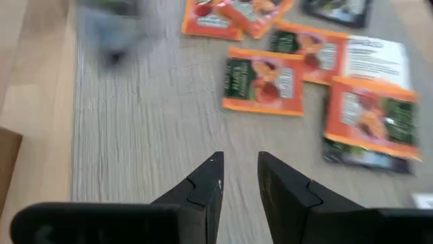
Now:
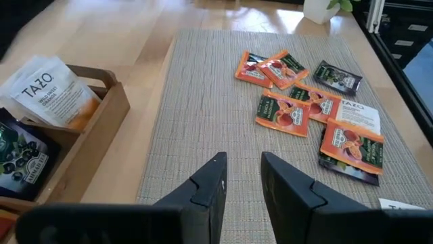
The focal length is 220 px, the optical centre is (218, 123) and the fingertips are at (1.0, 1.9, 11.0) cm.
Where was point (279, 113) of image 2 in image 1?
[257, 84]
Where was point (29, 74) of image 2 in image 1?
out of view
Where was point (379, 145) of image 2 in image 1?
[408, 107]
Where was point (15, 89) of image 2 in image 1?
out of view
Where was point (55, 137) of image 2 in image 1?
out of view
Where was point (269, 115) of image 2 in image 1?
[244, 90]
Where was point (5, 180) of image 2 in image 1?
out of view
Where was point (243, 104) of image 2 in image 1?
[201, 80]
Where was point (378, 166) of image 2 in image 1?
[409, 143]
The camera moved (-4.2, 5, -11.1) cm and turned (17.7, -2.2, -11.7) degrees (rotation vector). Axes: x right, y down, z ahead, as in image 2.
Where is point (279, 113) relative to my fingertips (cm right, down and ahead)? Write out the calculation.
In image 1: (257, 84)
Lens distortion: small
Without the rotation = (257, 84) rotated by (-17.7, 2.2, 11.7) degrees = (266, 162)
Shift in y = 162 - 113 = 49 px
Pixels from centre = 162 - 123 = 39 px
Depth = (focal length * move down - pixels from centre * move ahead) / shift = (220 * 5 - 39 * (-11.1)) / 49 = (1100 - (-432.9)) / 49 = 1532.9 / 49 = 31.3 cm
Right of the camera = (x - centre x) * depth / focal length = (279 - 218) * 31.3 / 220 = 8.7 cm
Down from the camera = (y - centre y) * depth / focal length = (113 - 123) * 31.3 / 220 = -1.4 cm
From the fingertips = (right, down, depth) - fingertips = (8.7, -1.4, 31.3) - (1.0, 1.9, 11.0) = (7.7, -3.3, 20.3) cm
Would closing now pinch that exact spot? no
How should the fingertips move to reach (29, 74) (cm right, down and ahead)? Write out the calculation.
In image 1: out of view, so can't triangulate
Depth by eye ~ 22.3 cm
Right of the camera ~ -19.5 cm
Down from the camera ~ -5.0 cm
From the fingertips = (right, down, depth) - fingertips = (-19.5, -5.0, 22.3) - (1.0, 1.9, 11.0) = (-20.5, -6.9, 11.3) cm
Would closing now pinch that exact spot? no
